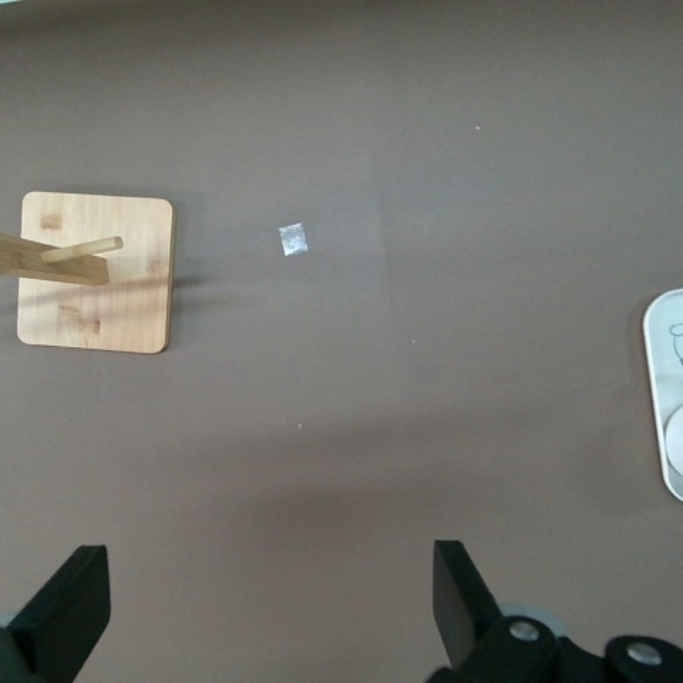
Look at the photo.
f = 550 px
To be level with the small white scrap @ 293,239, the gripper must still advance 420 mm.
In the wrist camera image, pointing straight at the small white scrap @ 293,239 requires the gripper to move up.
